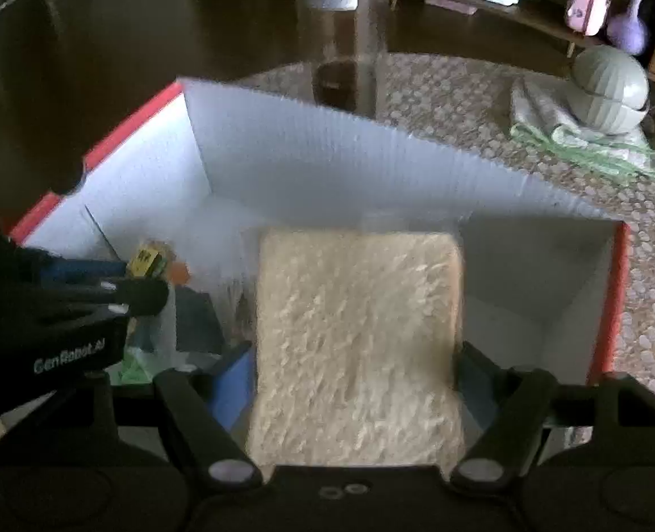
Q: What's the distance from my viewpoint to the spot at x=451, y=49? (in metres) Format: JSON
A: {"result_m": 1.405}
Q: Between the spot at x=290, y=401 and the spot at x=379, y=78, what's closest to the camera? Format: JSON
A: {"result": "spot at x=290, y=401"}
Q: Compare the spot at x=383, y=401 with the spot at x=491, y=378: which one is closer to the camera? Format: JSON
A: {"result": "spot at x=491, y=378"}
